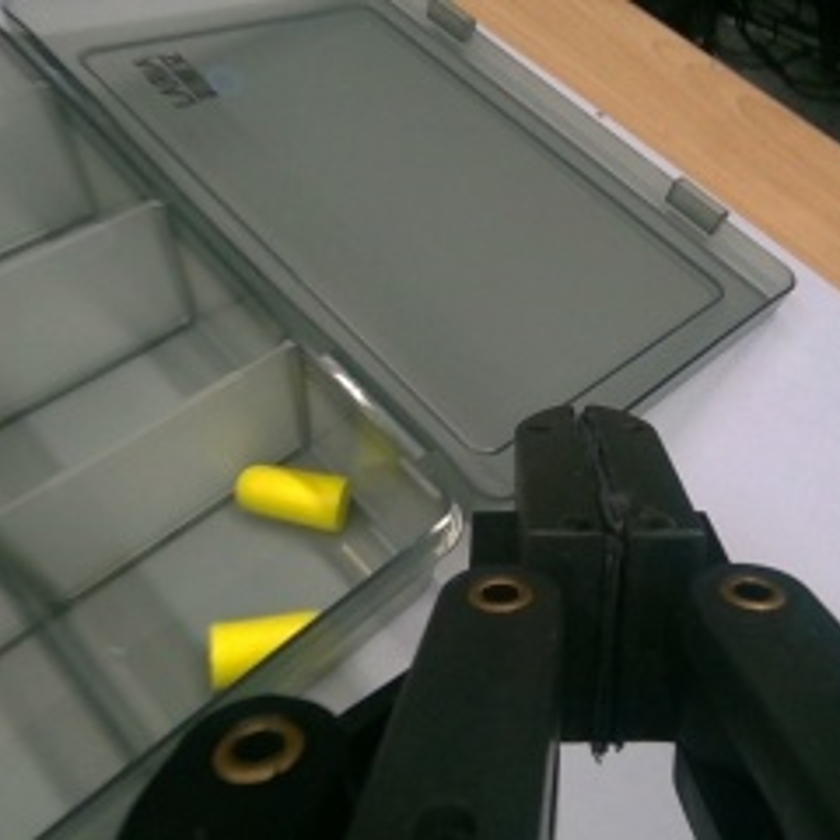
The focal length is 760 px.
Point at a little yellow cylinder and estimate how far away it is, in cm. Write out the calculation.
Pixel: (299, 498)
Edge pixels: (235, 488), (349, 505)
Apparent size = √((349 - 235)² + (505 - 488)²) = 115 px
Actual size ≈ 2.5 cm
Depth = focal length · actual size / apparent size = 760 · 2.5 / 115 = 16.5 cm
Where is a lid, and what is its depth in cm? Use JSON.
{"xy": [516, 274], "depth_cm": 22.1}
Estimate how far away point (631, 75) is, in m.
0.32
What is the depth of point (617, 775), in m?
0.16
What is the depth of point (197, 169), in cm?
21.8
